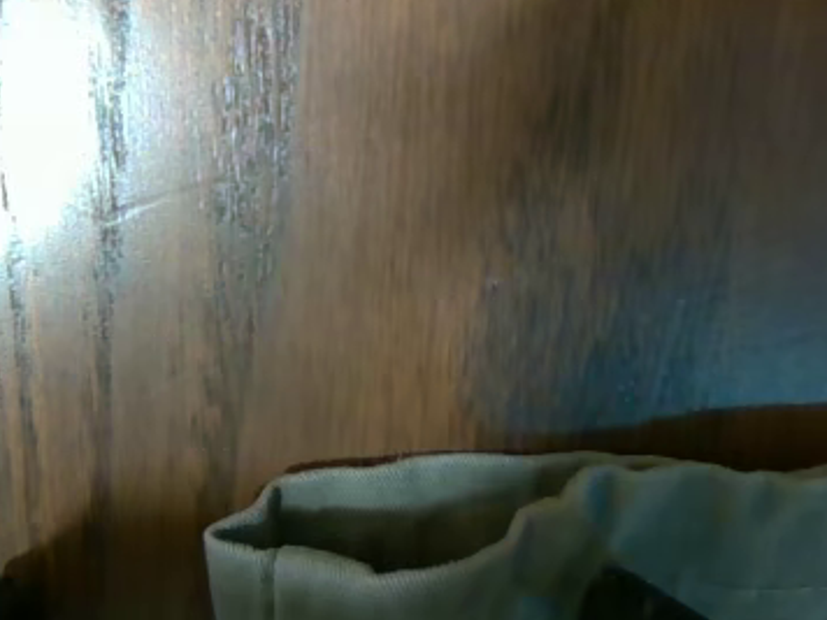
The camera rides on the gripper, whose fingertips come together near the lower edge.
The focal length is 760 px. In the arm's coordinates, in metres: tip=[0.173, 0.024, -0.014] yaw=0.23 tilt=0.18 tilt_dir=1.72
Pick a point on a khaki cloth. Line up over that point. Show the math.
Khaki cloth: pixel (400, 570)
Where the gripper would land: (299, 614)
Offset right in the image: about 0.012 m
Offset up in the image: about 0.008 m
Image right, in the arm's axes = (cos(yaw), sin(yaw)) = (cos(0.23), sin(0.23)) = (0.974, 0.228)
Image up, in the arm's axes = (-sin(yaw), cos(yaw)) = (-0.228, 0.974)
Move = offset right * image right + offset up * image up = 0.012 * (0.974, 0.228) + 0.008 * (-0.228, 0.974) = (0.010, 0.011) m
New position = tip + move = (0.173, 0.024) + (0.010, 0.011) = (0.183, 0.035) m
Distance to move = sqrt(0.010^2 + 0.011^2) = 0.015 m
Lined up before moving (within 0.02 m)? 0.015 < 0.02, so yes
